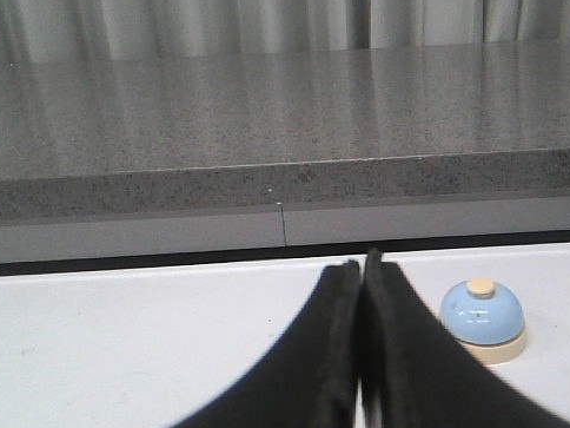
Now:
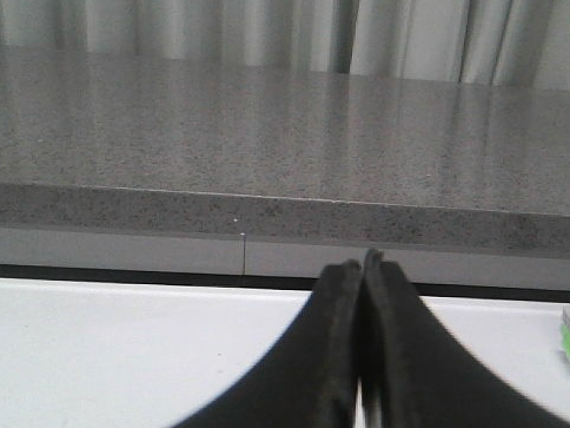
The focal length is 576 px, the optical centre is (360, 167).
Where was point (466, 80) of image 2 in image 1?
[490, 40]
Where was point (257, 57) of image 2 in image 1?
[276, 45]
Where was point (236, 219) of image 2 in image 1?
[270, 189]
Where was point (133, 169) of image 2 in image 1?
[164, 153]
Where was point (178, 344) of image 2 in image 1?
[228, 315]
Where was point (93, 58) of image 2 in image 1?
[117, 65]
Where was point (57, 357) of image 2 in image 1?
[111, 339]
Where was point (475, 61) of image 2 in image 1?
[496, 19]
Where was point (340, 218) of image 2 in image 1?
[375, 176]
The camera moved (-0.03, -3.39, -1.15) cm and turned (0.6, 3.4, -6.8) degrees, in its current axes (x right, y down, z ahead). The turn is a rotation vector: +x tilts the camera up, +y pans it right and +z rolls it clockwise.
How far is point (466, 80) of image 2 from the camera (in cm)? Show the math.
In image 1: (490, 40)
Lens distortion: small
Corrected for the turn = (490, 40) rotated by (-0.6, -3.4, 6.8) degrees = (468, 62)
Parallax in y = 62 − 80 = -18 px
Pixels from centre = 62 − 167 = -105 px
Depth = (focal length × move down − pixels from centre × move ahead) / parallax = (576 × (-3.39) − (-105) × (-1.15)) / (-18) = (-1952.64 − 120.75) / (-18) = -2073.39 / (-18) = 115.2 cm
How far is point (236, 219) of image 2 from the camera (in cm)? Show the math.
In image 1: (270, 189)
Lens distortion: small
Corrected for the turn = (270, 189) rotated by (-0.6, -3.4, 6.8) degrees = (232, 182)
Parallax in y = 182 − 219 = -37 px
Pixels from centre = 182 − 167 = 15 px
Depth = (focal length × move down − pixels from centre × move ahead) / parallax = (576 × (-3.39) − 15 × (-1.15)) / (-37) = (-1952.64 − (-17.25)) / (-37) = -1935.39 / (-37) = 52.3 cm
